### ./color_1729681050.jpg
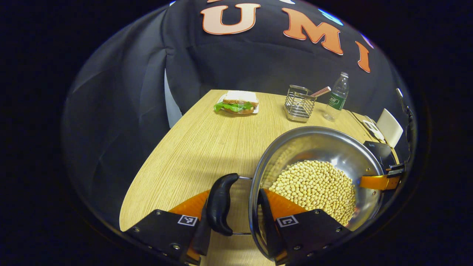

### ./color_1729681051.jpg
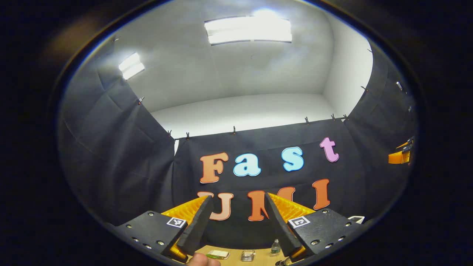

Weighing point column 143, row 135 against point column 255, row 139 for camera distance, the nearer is point column 143, row 135.
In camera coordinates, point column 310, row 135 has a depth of 97.5 cm.
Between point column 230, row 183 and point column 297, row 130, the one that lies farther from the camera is point column 297, row 130.
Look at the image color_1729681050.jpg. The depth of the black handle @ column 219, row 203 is 8.7 cm.
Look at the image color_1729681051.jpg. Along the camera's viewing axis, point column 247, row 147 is 103.4 cm out.
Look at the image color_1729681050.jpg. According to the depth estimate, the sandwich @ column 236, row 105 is 31.2 cm from the camera.
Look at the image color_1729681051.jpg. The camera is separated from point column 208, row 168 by 96.8 cm.
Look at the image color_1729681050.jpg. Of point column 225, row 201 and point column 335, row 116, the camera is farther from point column 335, row 116.
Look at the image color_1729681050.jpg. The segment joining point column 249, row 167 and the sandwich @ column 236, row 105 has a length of 19.5 cm.
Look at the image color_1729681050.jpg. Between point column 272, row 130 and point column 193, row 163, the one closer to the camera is point column 193, row 163.
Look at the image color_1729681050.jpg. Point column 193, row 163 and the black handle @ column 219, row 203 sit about 12.5 cm from each other.
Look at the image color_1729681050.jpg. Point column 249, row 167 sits 19.4 cm from the camera.
